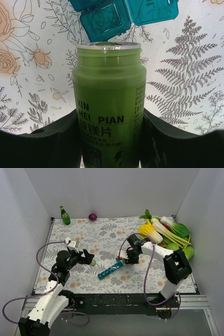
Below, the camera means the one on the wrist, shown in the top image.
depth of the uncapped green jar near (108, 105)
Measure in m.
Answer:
The depth is 0.077 metres.
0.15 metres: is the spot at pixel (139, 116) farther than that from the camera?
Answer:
Nope.
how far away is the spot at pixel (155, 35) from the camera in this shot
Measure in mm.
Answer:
Depth: 146 millimetres.
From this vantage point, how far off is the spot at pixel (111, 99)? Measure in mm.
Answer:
I'd say 76 millimetres.
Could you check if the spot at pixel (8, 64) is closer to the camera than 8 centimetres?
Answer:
Nope.
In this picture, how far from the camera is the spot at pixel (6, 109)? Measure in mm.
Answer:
Depth: 168 millimetres.
